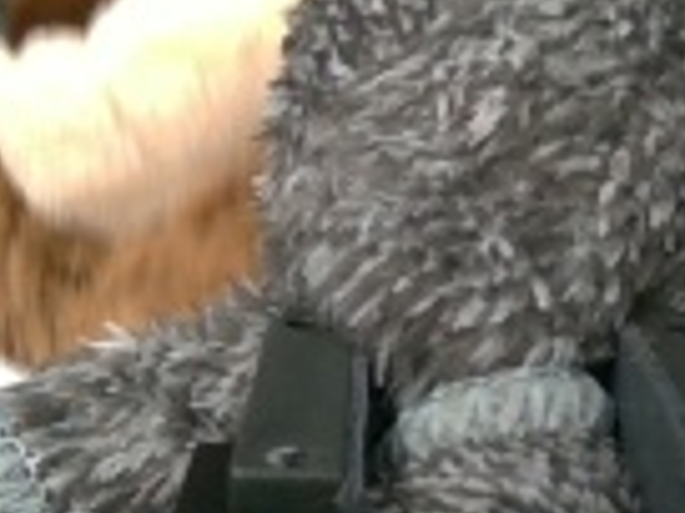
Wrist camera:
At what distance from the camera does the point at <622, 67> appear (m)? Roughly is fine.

Roughly 0.10m

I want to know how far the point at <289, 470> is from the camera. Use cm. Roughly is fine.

Roughly 7cm

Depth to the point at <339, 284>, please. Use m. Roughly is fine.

Roughly 0.09m

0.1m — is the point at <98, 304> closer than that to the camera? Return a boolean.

False

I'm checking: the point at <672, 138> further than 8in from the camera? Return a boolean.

False

